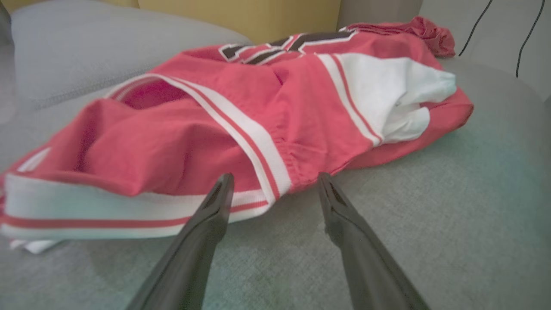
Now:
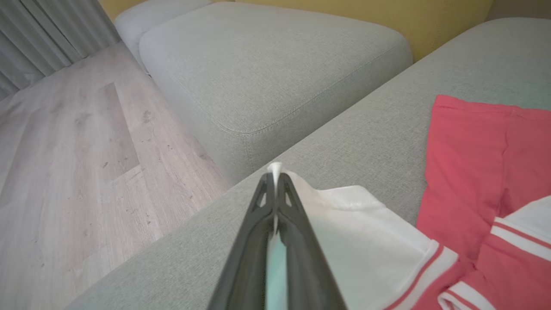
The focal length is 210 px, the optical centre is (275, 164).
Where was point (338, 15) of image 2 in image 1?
[218, 22]
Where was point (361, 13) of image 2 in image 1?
[233, 21]
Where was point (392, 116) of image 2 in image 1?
hidden
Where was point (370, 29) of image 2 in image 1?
[232, 31]
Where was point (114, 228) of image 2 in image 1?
out of view
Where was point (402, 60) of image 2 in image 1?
hidden
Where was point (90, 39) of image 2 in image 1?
out of view
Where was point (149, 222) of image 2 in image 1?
out of view
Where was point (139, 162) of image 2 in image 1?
out of view
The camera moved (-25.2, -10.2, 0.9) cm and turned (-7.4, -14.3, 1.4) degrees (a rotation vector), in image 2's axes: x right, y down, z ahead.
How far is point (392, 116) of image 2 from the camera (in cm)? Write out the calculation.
In image 1: hidden, so can't triangulate
Depth ≈ 29.8 cm
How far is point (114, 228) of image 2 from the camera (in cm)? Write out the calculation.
In image 1: out of view, so can't triangulate
Depth ≈ 73.6 cm
